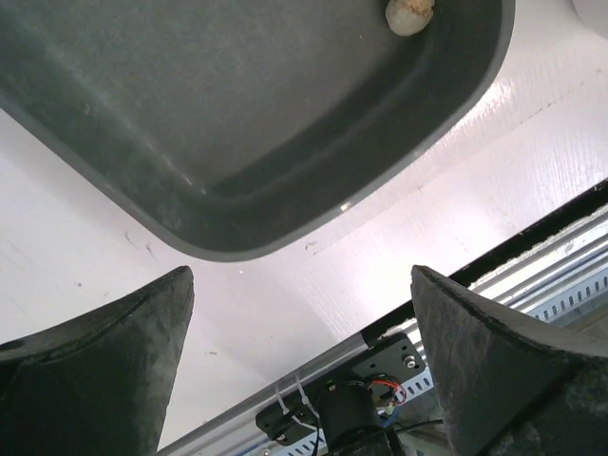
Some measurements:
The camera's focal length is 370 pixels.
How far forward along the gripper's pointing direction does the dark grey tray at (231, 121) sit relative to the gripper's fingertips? About 148 millimeters.
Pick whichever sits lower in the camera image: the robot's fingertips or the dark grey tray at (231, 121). The robot's fingertips are lower in the camera image.
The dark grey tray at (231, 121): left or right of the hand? My answer: left.
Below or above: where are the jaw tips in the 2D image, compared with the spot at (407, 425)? In the 2D image, the jaw tips are above the spot at (407, 425).
